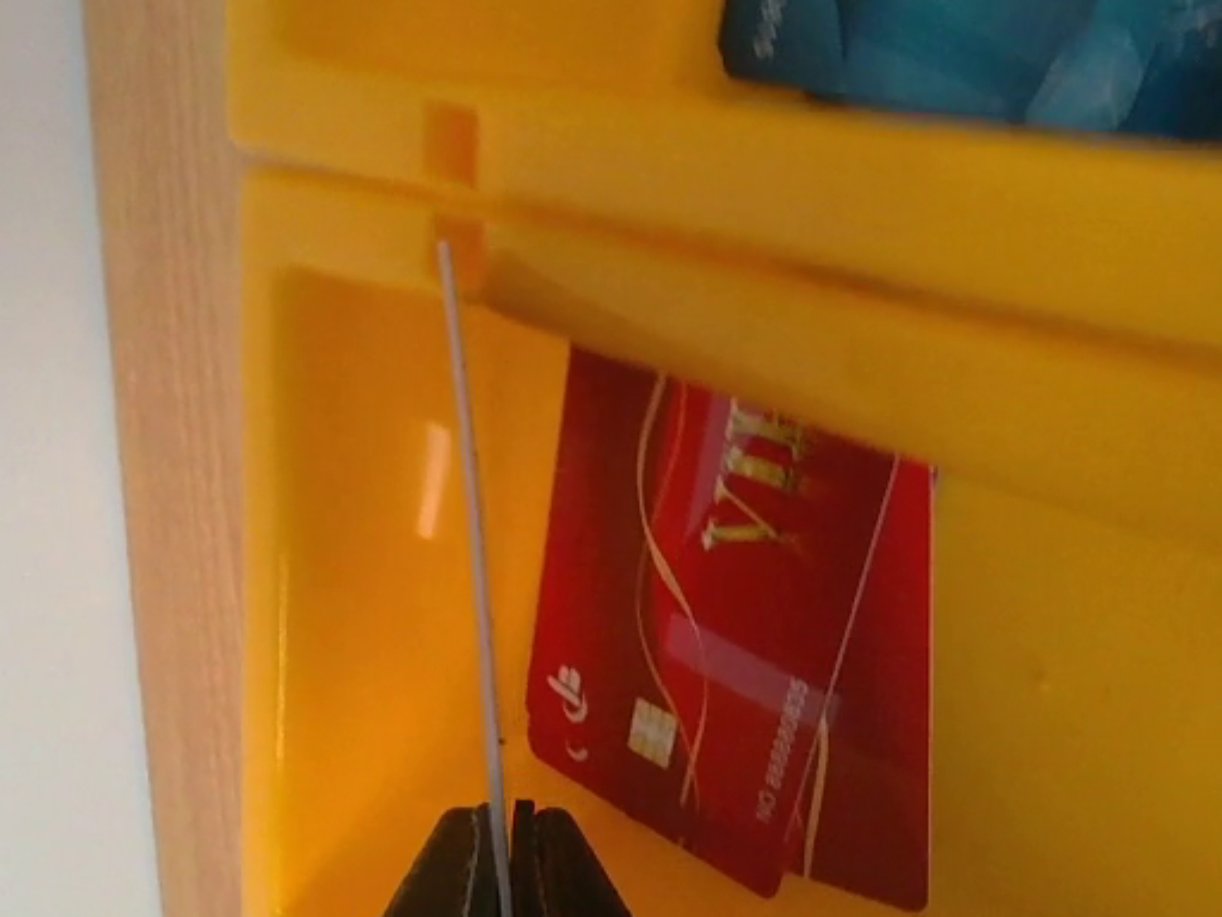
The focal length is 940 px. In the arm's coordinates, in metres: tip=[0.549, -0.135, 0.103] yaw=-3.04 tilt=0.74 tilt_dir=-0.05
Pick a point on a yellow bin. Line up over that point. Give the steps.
Yellow bin: at (342, 581)
Where the gripper would land: (796, 643)
Offset right in the picture ≈ -0.043 m
Offset up in the picture ≈ 0.013 m
Picture right, in the arm's axes = (cos(yaw), sin(yaw)) = (cos(-3.04), sin(-3.04)) = (-0.995, -0.101)
Picture up, in the arm's axes = (-sin(yaw), cos(yaw)) = (0.101, -0.995)
Move = offset right × picture right + offset up × picture up = -0.043 × (-0.995, -0.101) + 0.013 × (0.101, -0.995) = (0.044, -0.009) m
Target = tip + move = (0.549, -0.135) + (0.044, -0.009) = (0.593, -0.144) m
Distance to move = √(0.044² + (-0.009)²) = 0.045 m
Already lined up (within 0.02 m)? 0.045 ≥ 0.02, so no
